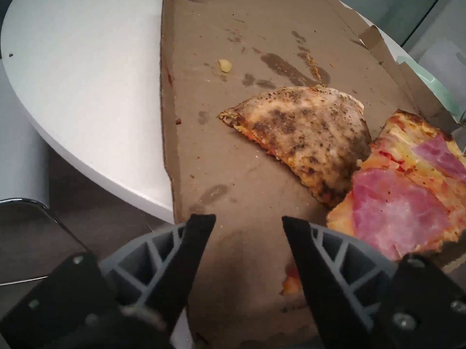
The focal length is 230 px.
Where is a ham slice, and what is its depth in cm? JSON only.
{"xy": [399, 214], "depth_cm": 13.5}
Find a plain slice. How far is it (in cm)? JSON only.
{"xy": [313, 128], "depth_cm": 21.6}
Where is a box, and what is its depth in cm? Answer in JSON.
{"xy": [245, 6], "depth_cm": 38.6}
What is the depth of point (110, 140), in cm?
16.2
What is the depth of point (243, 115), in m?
0.198
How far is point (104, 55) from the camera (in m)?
0.213
